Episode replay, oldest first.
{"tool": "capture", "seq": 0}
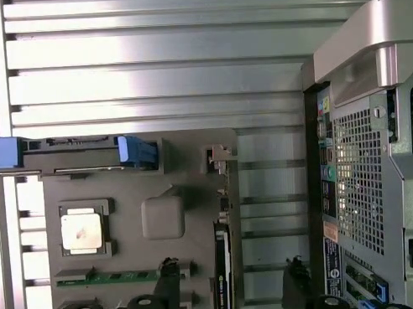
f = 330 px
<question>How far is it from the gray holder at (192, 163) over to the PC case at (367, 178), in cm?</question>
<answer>18.5 cm.</answer>
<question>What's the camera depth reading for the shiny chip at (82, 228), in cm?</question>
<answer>35.4 cm.</answer>
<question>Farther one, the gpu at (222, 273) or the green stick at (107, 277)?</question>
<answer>The green stick.</answer>
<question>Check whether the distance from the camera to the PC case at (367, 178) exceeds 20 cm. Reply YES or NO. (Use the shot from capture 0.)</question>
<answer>YES.</answer>
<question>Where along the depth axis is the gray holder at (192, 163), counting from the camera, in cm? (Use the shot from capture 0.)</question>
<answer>37.2 cm.</answer>
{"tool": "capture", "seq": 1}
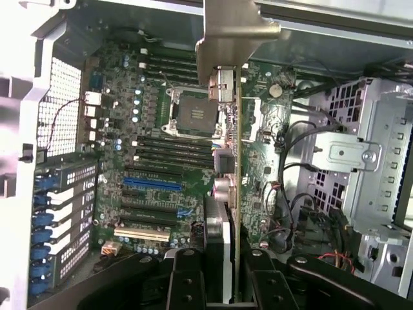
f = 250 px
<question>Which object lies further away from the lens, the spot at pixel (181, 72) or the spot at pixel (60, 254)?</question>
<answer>The spot at pixel (181, 72).</answer>
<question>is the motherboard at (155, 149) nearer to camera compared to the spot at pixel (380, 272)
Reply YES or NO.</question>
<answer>NO.</answer>
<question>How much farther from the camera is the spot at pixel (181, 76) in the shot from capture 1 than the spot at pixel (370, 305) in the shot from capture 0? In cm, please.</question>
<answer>13.6 cm.</answer>
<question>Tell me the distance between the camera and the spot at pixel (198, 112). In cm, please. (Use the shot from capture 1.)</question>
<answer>38.7 cm.</answer>
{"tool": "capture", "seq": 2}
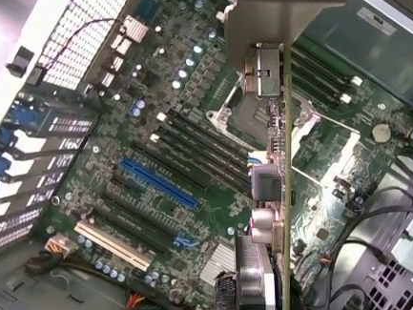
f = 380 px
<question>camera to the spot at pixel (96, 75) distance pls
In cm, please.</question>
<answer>38.0 cm.</answer>
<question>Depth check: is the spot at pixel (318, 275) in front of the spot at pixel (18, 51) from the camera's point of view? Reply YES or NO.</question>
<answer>NO.</answer>
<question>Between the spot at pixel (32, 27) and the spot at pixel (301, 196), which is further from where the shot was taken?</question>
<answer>The spot at pixel (301, 196).</answer>
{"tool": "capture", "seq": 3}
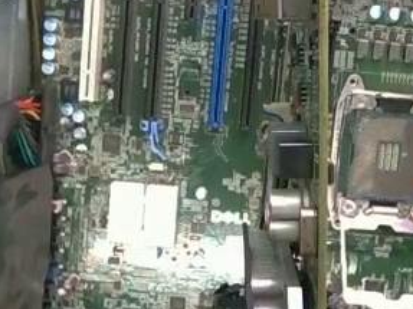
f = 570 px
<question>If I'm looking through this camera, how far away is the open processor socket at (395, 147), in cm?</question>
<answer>36.5 cm.</answer>
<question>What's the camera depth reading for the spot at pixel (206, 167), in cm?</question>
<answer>37.5 cm.</answer>
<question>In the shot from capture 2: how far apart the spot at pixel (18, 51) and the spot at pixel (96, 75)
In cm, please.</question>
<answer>13.1 cm.</answer>
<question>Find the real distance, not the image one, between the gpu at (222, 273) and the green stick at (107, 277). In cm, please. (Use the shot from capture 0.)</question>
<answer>14.0 cm.</answer>
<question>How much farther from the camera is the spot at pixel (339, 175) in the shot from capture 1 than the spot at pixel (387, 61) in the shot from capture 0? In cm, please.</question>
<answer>12.8 cm.</answer>
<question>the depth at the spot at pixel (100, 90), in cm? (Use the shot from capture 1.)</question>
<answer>37.7 cm.</answer>
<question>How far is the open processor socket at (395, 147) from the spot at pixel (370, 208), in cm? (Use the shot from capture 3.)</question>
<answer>4.4 cm.</answer>
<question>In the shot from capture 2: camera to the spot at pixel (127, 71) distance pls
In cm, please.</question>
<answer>39.4 cm.</answer>
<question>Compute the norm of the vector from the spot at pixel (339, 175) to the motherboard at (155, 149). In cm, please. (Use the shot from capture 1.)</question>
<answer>26.8 cm.</answer>
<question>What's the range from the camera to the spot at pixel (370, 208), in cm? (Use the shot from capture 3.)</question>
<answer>36.6 cm.</answer>
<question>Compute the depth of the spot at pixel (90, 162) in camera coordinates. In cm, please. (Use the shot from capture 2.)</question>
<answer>40.4 cm.</answer>
